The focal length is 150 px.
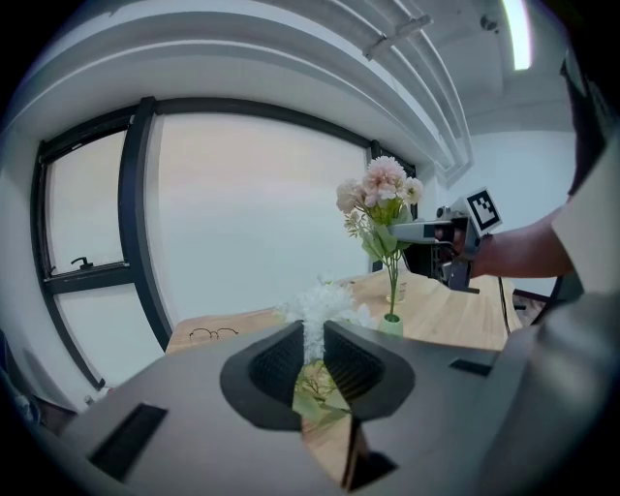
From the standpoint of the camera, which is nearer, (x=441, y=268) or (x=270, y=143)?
(x=441, y=268)

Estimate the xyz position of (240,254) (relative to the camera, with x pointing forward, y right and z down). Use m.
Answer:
(0.777, -0.393, 0.028)

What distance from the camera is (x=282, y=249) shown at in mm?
900

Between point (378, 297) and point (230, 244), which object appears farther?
point (230, 244)

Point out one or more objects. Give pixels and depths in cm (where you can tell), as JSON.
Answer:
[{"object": "white blossoms", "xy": [320, 304]}, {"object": "vase", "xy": [390, 326], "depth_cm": 20.7}]

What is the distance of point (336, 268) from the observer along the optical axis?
115.6 centimetres

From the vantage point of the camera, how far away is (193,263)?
65.2 cm

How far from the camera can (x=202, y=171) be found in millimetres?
609

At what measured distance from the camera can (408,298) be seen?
1.599 feet

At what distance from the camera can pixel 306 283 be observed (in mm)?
1028

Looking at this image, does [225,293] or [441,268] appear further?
[225,293]

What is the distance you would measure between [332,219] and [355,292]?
61.6 cm

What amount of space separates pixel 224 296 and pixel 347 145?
4.663ft

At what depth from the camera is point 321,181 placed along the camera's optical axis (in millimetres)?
968

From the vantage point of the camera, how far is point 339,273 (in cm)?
117.9

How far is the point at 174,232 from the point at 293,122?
969 mm

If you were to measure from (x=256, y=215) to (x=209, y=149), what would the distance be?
1.491ft

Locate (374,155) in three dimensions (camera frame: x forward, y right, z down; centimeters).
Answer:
(111.2, 56.9, -83.9)
